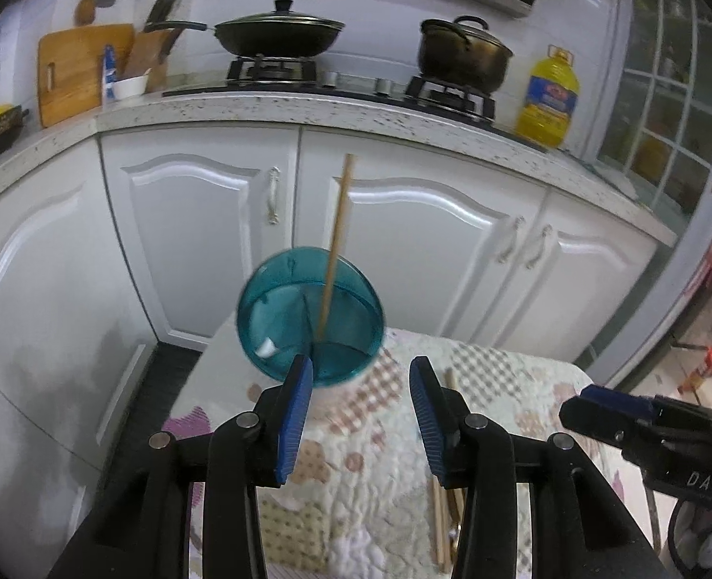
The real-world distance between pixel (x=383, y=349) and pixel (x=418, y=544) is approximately 237 mm.
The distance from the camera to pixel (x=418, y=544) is 200 mm.
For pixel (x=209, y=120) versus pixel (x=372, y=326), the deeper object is pixel (x=209, y=120).
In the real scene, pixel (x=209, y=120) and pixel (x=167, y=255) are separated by 342 mm, point to point.
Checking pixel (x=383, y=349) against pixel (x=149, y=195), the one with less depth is pixel (x=383, y=349).
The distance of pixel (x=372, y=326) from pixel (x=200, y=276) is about 526 mm.
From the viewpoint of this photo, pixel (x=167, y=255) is 586 mm away.
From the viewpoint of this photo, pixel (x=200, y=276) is 624 mm away.
